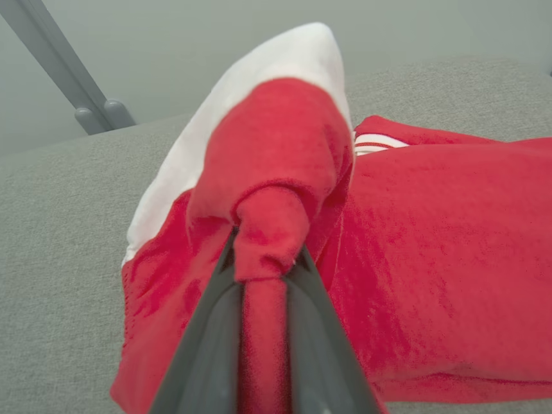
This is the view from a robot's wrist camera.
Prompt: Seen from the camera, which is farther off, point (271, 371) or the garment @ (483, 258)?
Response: That's the garment @ (483, 258).

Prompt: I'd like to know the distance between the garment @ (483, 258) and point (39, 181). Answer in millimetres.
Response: Looks like 385 mm.

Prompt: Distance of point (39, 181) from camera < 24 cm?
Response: No

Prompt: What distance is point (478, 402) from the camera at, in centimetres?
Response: 16 cm.

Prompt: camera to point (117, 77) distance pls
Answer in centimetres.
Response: Close to 57 cm.

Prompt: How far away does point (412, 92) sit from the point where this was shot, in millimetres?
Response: I'd estimate 323 mm.

